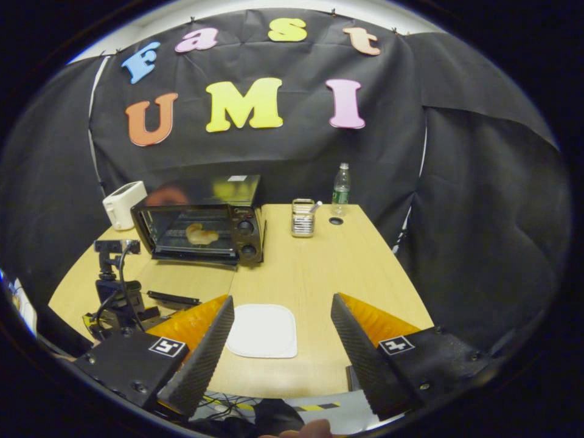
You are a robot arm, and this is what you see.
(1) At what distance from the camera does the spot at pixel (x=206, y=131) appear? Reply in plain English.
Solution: Looking through the camera, the spot at pixel (x=206, y=131) is about 75.6 centimeters away.
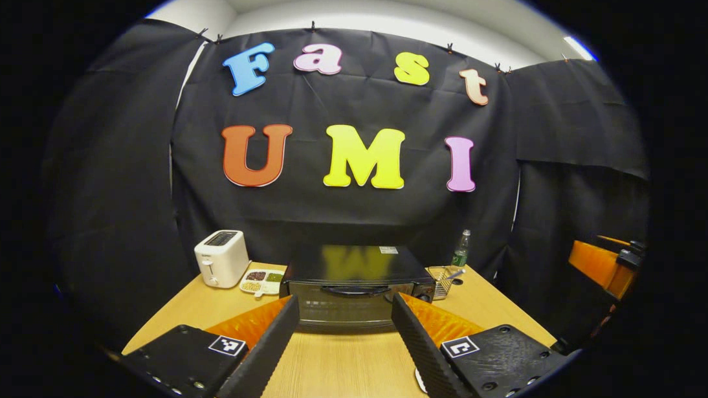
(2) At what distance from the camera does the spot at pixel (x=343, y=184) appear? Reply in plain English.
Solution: Looking through the camera, the spot at pixel (x=343, y=184) is about 80.8 centimeters away.
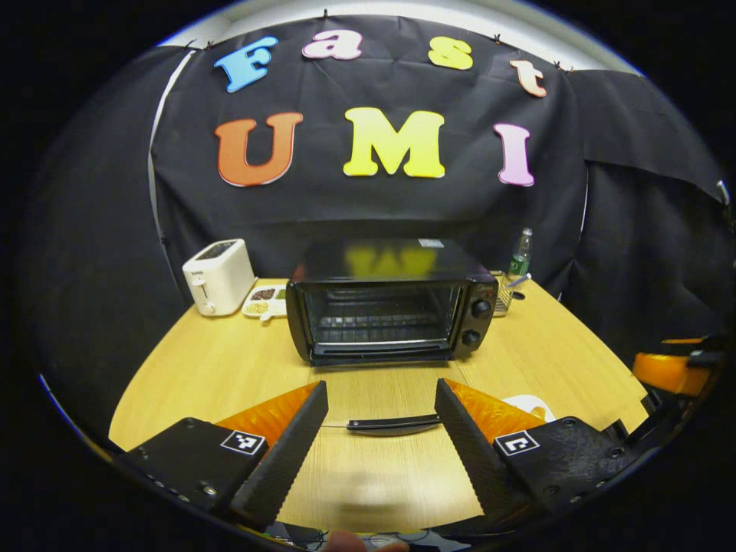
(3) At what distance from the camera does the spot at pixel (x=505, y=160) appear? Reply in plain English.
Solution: Looking through the camera, the spot at pixel (x=505, y=160) is about 66.1 centimeters away.
